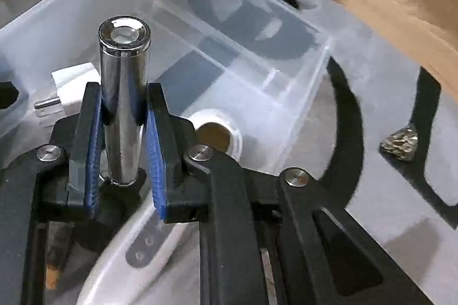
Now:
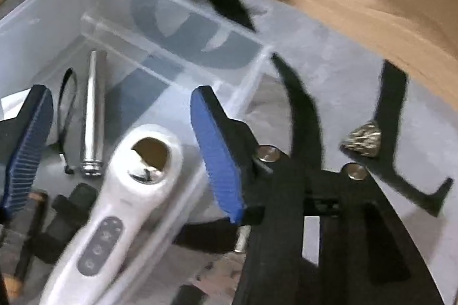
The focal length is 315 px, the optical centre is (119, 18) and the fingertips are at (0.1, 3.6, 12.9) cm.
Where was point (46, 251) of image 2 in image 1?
[92, 238]
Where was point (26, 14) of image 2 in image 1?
out of view
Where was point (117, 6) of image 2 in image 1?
out of view
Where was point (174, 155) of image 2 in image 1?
[235, 143]
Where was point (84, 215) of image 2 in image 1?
[135, 200]
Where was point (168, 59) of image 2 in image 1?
[224, 43]
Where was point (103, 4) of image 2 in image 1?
out of view
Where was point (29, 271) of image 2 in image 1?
[69, 259]
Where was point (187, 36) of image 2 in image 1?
[241, 22]
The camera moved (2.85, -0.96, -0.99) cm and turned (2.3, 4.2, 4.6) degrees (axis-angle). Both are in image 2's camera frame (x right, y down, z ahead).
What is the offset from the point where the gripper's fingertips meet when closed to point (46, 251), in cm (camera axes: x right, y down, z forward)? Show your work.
Match in image 1: (92, 238)
Lens distortion: too large to triangulate
Depth ≈ 14.7 cm
Right of the camera ≈ -4.3 cm
Down from the camera ≈ 14.0 cm
From the fingertips = (right, down, depth) - fingertips = (-4.3, 14.0, 14.7) - (0.1, 3.6, 12.9) = (-4.4, 10.4, 1.8) cm
Is that point where the fingertips would close? no
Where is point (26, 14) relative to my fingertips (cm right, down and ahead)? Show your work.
Match in image 1: out of view, so can't triangulate
Depth ≈ 21.7 cm
Right of the camera ≈ -6.6 cm
Down from the camera ≈ -0.2 cm
From the fingertips = (right, down, depth) - fingertips = (-6.6, -0.2, 21.7) - (0.1, 3.6, 12.9) = (-6.7, -3.8, 8.8) cm
Is that point where the fingertips would close? no
